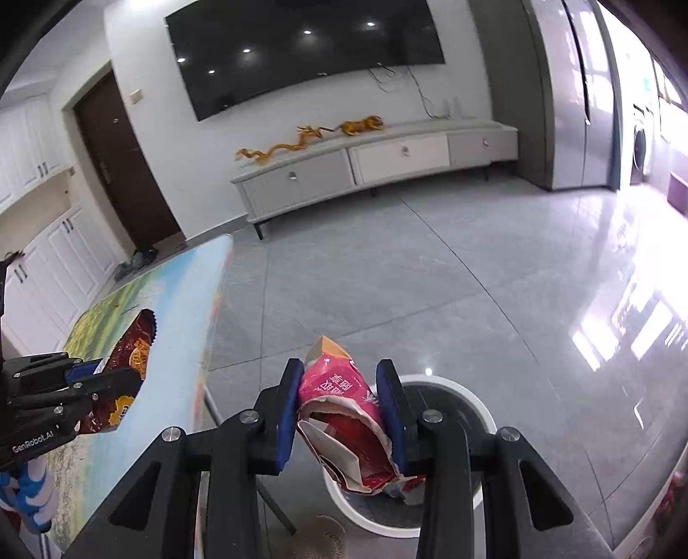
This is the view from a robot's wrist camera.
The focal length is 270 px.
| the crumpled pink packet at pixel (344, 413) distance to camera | 0.09 meters |
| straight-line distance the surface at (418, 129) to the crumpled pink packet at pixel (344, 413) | 1.57 meters |
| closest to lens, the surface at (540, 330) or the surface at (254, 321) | the surface at (540, 330) |
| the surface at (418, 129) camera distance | 1.22 meters |
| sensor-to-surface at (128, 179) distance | 1.72 meters |
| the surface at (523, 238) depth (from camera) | 0.96 meters |
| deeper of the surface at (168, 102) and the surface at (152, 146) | the surface at (152, 146) |
